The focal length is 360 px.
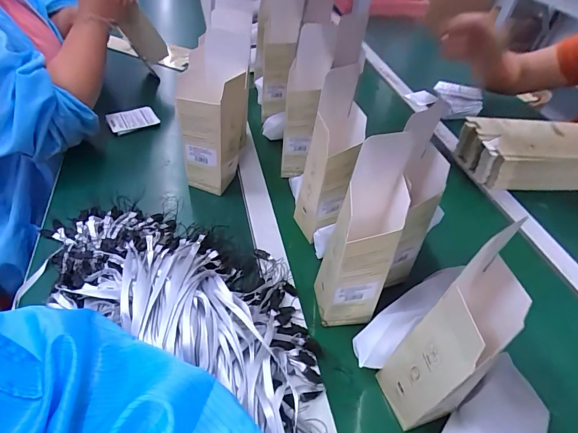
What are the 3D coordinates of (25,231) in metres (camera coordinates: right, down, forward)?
(-0.506, 0.029, 0.661)

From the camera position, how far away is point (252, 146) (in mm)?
680

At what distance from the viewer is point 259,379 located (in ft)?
1.15

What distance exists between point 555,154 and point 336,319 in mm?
573

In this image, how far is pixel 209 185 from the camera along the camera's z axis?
0.59m

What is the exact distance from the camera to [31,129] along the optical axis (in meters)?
0.53

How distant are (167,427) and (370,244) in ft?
0.75

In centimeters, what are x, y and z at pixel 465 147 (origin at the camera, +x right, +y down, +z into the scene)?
(36.1, -14.3, 77.5)

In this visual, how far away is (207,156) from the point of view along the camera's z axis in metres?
0.54

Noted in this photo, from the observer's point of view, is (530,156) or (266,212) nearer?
(266,212)

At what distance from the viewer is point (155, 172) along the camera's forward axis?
636 mm

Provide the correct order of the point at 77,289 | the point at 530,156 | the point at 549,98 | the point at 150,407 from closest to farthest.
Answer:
the point at 150,407 < the point at 77,289 < the point at 530,156 < the point at 549,98

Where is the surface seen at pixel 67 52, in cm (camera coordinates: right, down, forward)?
(-49.0, -36.2, 76.8)

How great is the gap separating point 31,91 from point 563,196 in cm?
95.9

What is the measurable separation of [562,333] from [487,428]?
0.999ft

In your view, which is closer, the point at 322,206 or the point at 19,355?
the point at 19,355

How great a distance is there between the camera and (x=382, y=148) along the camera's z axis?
1.163 ft

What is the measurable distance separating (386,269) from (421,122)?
0.16m

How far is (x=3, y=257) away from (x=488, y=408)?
0.80 metres

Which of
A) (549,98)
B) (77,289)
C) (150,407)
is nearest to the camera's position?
(150,407)

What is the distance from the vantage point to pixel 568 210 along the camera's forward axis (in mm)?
736

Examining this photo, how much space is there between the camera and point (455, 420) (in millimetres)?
379

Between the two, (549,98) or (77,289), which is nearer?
(77,289)
